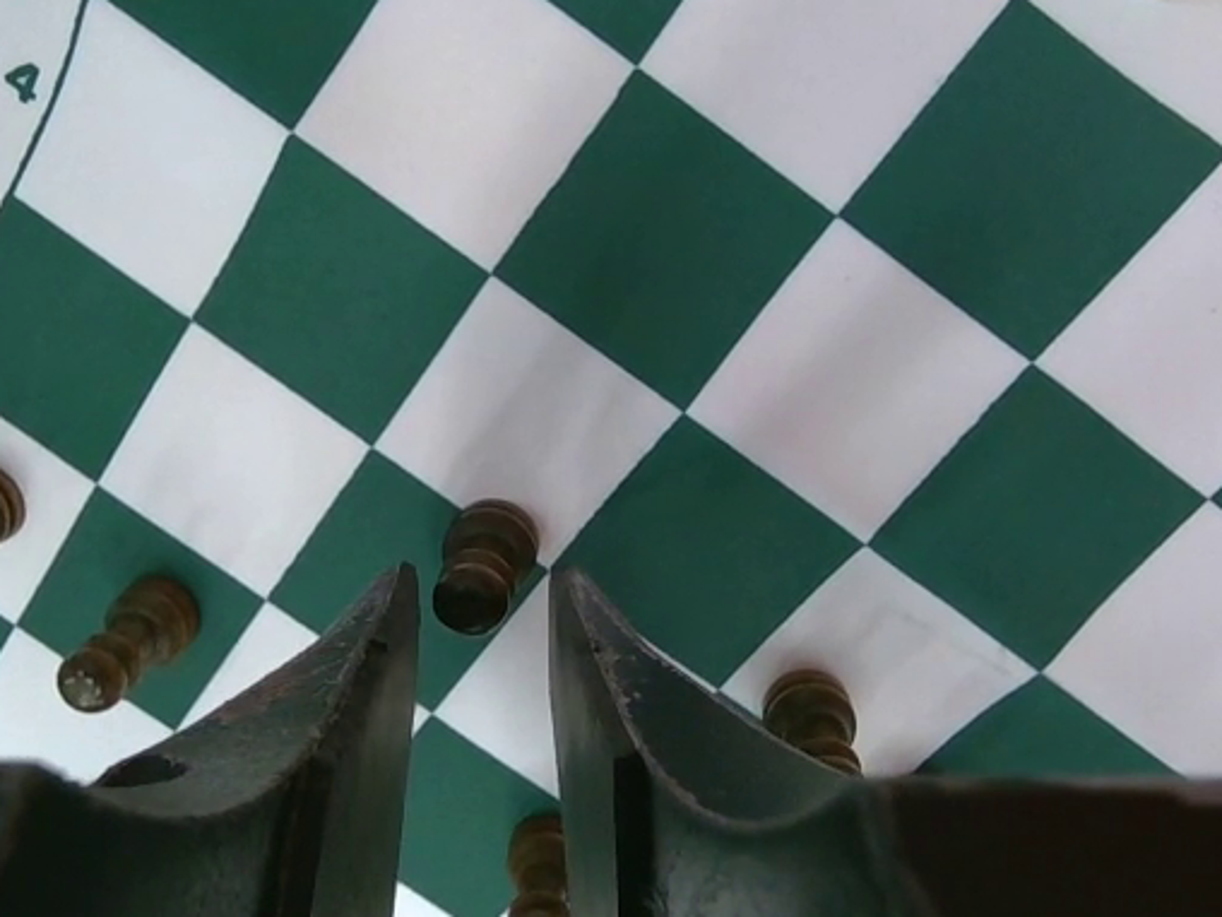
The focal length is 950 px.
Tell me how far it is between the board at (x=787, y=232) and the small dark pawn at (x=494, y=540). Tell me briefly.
Estimated: 6.6 centimeters.
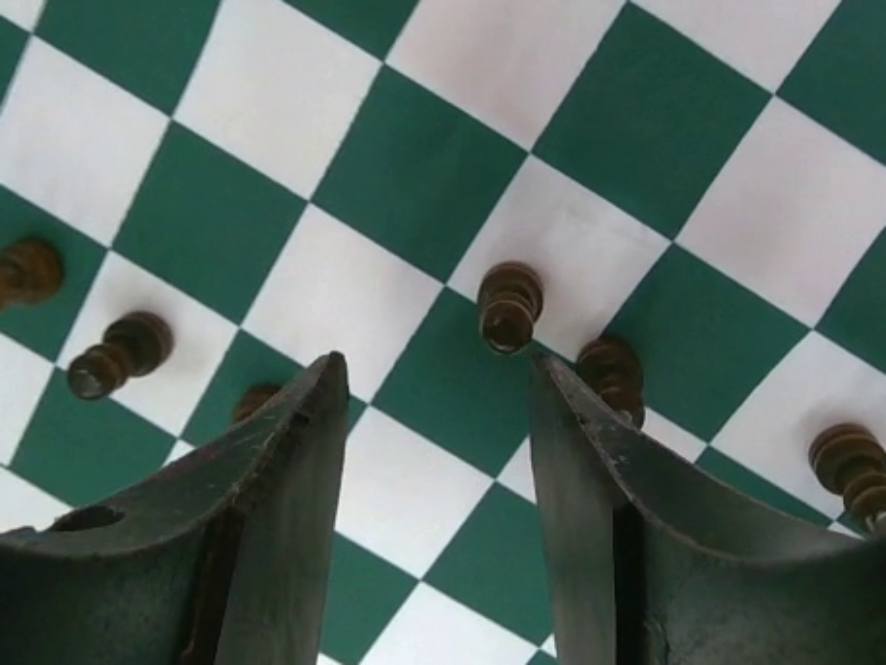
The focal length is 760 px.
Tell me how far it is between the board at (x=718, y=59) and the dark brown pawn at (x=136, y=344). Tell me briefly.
Estimated: 14.5 centimeters.
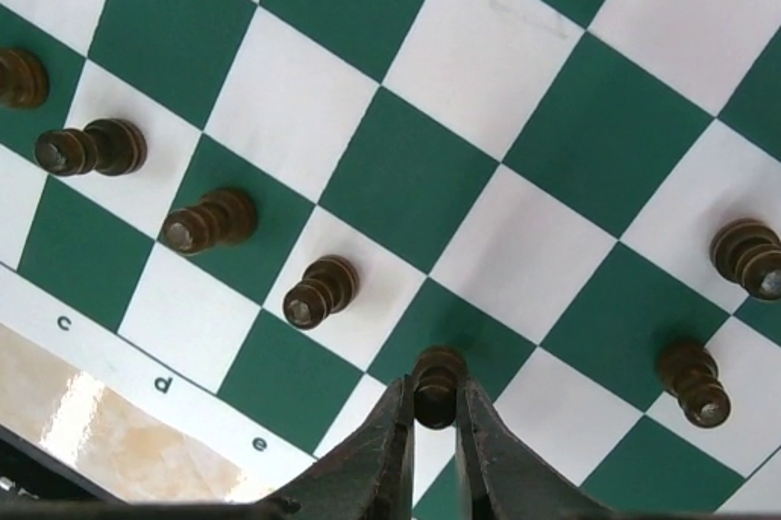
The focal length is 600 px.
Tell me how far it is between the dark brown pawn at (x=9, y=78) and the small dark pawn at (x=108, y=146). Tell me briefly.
Estimated: 3.1 centimeters.
